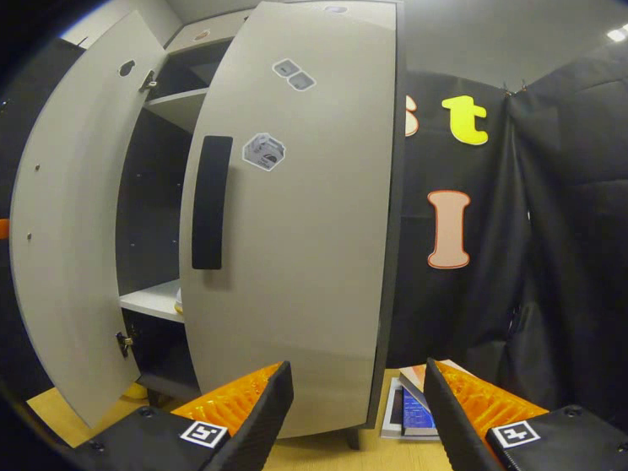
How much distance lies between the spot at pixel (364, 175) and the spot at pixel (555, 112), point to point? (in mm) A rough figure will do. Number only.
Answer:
886
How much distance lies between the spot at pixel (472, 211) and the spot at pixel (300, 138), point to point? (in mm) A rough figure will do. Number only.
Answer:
791
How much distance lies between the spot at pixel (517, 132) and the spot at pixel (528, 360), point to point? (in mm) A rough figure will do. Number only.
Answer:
1021
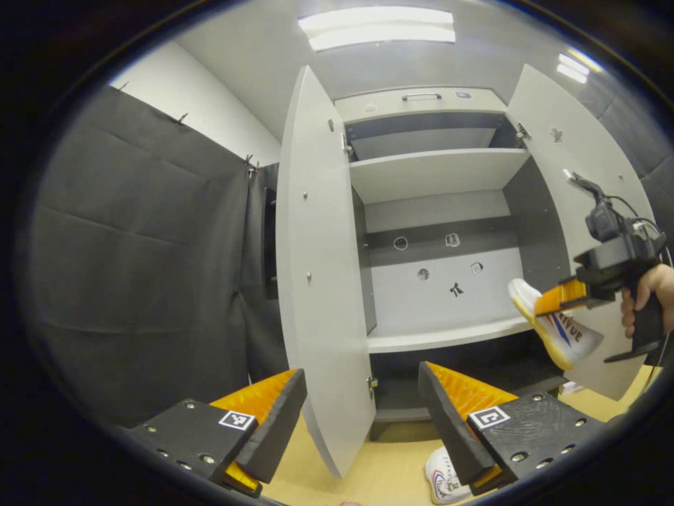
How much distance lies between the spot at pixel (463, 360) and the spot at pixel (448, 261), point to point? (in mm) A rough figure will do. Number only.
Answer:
353
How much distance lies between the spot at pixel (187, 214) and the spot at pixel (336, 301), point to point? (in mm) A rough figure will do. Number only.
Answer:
932
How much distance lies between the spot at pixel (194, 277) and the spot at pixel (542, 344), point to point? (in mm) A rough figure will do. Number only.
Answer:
1210
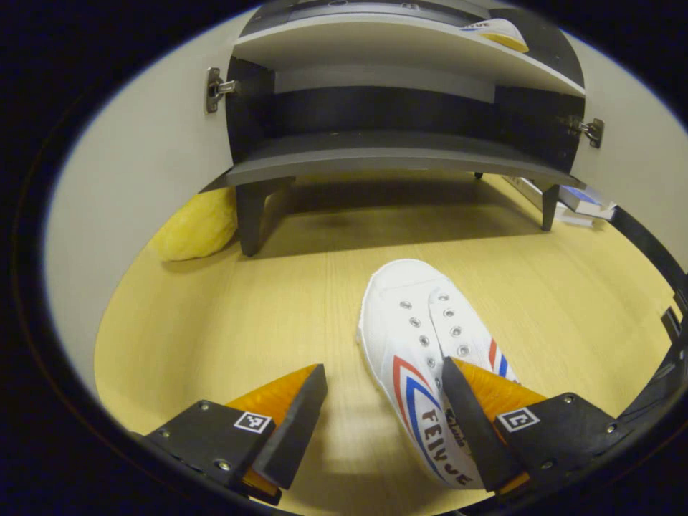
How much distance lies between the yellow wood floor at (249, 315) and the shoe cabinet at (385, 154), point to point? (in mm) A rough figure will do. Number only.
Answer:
213
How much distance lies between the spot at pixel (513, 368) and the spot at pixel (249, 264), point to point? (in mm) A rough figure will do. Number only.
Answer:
300
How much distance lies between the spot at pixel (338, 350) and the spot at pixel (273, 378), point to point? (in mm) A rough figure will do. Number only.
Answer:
62
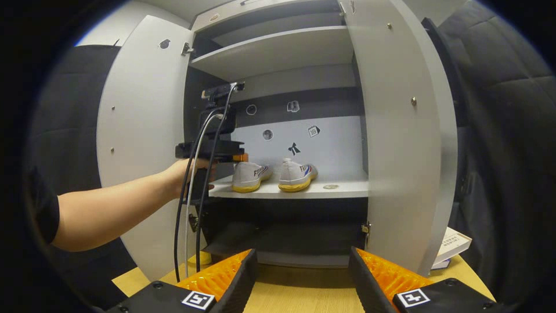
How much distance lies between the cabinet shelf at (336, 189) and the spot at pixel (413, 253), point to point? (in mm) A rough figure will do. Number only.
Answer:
267
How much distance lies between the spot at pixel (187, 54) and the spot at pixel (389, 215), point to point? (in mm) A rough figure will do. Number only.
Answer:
680
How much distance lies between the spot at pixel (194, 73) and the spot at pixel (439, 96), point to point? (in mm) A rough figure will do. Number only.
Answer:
629
